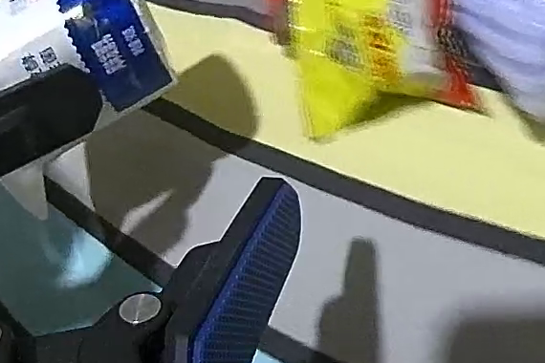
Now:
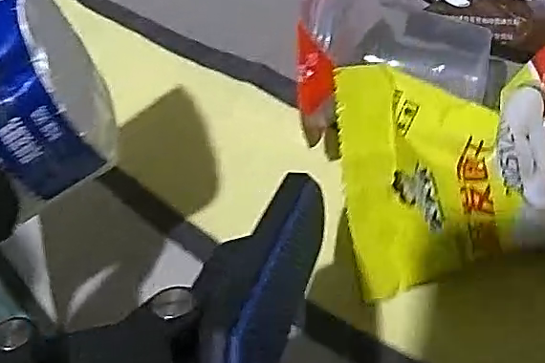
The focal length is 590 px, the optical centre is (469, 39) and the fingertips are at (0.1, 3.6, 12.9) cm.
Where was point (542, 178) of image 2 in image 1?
[423, 29]
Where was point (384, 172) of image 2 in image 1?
[322, 42]
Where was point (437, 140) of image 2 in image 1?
[352, 8]
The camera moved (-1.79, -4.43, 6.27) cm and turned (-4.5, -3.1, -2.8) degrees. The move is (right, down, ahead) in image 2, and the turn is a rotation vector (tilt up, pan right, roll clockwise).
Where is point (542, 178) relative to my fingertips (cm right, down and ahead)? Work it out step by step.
Same point in image 1: (423, 29)
Lens distortion: small
Without the rotation = (423, 29) rotated by (4.5, 3.1, 2.8) degrees = (457, -19)
Shift in y = -19 - 178 = -197 px
Pixels from centre = -19 - 39 = -58 px
Depth = (focal length * move down - pixels from centre * move ahead) / shift = (590 * (-4.43) - (-58) * 6.27) / (-197) = (-2613.7 - (-363.66)) / (-197) = -2250.04 / (-197) = 11.4 cm
Right of the camera = (x - centre x) * depth / focal length = (542 - 469) * 11.4 / 590 = 1.4 cm
Down from the camera = (y - centre y) * depth / focal length = (178 - 39) * 11.4 / 590 = 2.7 cm
From the fingertips = (right, down, depth) - fingertips = (1.4, 2.7, 11.4) - (0.1, 3.6, 12.9) = (1.3, -0.9, -1.5) cm
Between the fingers? maybe
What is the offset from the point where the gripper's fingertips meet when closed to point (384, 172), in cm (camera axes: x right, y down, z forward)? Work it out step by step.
Same point in image 1: (322, 42)
Lens distortion: small
Without the rotation = (322, 42) rotated by (4.5, 3.1, 2.8) degrees = (356, -11)
Shift in y = -11 - 172 = -183 px
Pixels from centre = -11 - 39 = -50 px
Depth = (focal length * move down - pixels from centre * move ahead) / shift = (590 * (-4.43) - (-50) * 6.27) / (-183) = (-2613.7 - (-313.5)) / (-183) = -2300.2 / (-183) = 12.6 cm
Right of the camera = (x - centre x) * depth / focal length = (384 - 469) * 12.6 / 590 = -1.8 cm
Down from the camera = (y - centre y) * depth / focal length = (172 - 39) * 12.6 / 590 = 2.8 cm
From the fingertips = (right, down, depth) - fingertips = (-1.8, 2.8, 12.6) - (0.1, 3.6, 12.9) = (-1.9, -0.8, -0.3) cm
Between the fingers? yes
